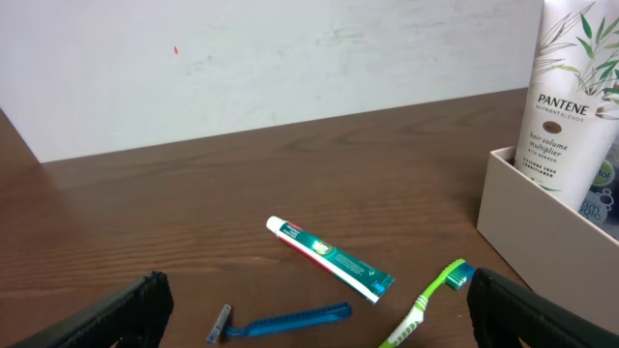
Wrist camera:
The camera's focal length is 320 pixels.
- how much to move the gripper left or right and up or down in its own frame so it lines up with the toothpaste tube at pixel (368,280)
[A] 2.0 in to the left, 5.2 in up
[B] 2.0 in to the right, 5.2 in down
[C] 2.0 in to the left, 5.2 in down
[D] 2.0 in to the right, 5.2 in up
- B
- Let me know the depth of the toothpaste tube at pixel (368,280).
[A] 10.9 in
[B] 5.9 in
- A
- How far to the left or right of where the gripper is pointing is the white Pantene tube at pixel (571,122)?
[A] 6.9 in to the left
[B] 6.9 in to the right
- B
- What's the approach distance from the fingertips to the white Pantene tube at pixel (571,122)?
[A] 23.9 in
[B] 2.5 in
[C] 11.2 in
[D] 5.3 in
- D
